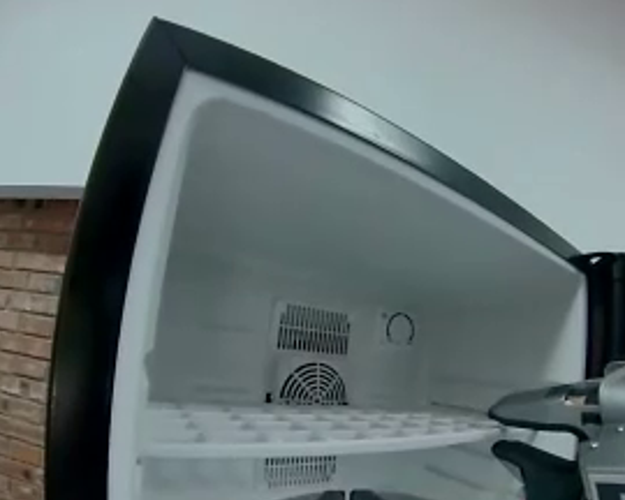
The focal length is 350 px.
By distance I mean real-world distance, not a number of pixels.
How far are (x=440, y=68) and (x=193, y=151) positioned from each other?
0.990 m

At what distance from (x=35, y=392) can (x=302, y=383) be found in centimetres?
88.0

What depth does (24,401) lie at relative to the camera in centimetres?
75.3

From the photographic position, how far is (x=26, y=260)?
87.1cm

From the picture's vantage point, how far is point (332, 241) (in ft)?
0.915

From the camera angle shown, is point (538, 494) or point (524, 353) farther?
point (524, 353)

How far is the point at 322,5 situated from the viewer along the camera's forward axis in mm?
983

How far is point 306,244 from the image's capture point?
289 mm

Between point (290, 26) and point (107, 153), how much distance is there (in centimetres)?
102.7

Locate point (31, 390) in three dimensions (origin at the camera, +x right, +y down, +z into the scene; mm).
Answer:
(-770, 336, 763)

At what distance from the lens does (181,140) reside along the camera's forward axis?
13.2 cm

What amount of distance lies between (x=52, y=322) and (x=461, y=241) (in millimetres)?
1009

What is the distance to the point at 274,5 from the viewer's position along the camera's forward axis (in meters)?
0.975

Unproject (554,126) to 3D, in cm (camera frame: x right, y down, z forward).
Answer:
(70.0, -39.9, 90.6)

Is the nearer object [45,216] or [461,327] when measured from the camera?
[461,327]

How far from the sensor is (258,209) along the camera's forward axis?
22.9 cm

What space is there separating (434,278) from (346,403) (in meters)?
0.166

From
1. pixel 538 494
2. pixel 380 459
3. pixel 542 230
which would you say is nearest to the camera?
pixel 538 494

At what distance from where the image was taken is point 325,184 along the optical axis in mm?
194

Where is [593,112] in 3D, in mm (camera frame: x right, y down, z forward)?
(897, -500, 945)

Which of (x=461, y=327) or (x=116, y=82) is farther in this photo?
(x=116, y=82)

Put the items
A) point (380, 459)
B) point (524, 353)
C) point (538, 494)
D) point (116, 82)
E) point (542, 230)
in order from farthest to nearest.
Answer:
point (116, 82) → point (380, 459) → point (524, 353) → point (542, 230) → point (538, 494)

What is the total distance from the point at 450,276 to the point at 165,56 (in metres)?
0.289
